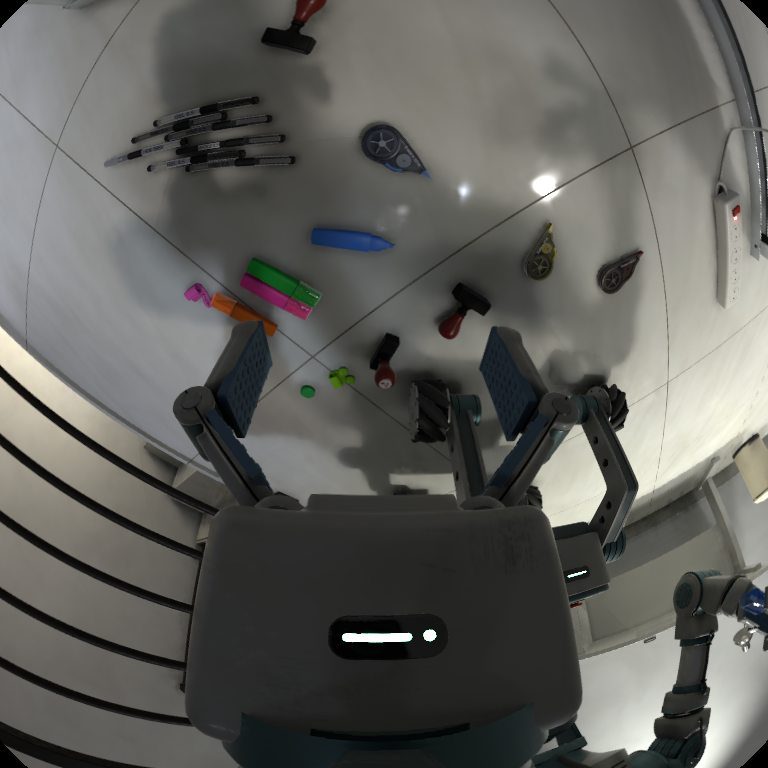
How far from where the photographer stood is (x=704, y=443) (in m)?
0.86

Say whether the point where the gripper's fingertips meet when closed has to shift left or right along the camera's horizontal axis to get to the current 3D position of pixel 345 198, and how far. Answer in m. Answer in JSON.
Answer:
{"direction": "left", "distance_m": 0.044}

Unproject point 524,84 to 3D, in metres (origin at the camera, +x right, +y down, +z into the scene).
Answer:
(0.164, -0.349, 0.222)

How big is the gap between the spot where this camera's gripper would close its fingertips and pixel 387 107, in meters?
0.32

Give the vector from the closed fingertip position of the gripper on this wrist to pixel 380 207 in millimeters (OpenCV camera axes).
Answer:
(-1, -199, 212)

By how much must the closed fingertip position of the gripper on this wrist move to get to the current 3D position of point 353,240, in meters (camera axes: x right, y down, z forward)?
(-0.035, -0.160, 0.228)

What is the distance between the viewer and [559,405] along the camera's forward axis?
0.310ft

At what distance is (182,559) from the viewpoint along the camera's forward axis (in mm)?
1316

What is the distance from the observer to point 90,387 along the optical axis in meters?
0.55

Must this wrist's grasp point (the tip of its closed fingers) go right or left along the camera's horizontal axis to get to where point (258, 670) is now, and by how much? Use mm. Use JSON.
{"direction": "left", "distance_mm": 17}

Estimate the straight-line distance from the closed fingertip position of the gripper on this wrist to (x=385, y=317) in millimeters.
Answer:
338

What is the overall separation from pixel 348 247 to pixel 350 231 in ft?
0.07

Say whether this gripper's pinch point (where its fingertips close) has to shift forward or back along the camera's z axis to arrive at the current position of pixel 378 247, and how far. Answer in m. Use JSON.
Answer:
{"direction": "forward", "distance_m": 0.238}

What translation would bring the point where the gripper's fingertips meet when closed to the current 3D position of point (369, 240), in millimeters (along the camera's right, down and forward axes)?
(-15, -160, 229)

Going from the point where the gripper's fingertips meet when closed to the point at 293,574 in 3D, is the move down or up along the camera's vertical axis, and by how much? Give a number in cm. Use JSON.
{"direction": "down", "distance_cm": 5.0}

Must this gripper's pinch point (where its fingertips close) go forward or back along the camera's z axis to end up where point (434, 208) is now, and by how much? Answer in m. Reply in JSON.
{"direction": "forward", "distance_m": 0.213}

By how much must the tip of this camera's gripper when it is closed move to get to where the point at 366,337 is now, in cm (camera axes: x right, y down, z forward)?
(-2.4, -5.5, 35.4)

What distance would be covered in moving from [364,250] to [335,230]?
0.148 feet

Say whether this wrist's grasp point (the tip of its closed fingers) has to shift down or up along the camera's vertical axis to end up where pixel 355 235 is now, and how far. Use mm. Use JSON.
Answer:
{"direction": "up", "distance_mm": 165}

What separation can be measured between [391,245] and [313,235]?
9.9 centimetres
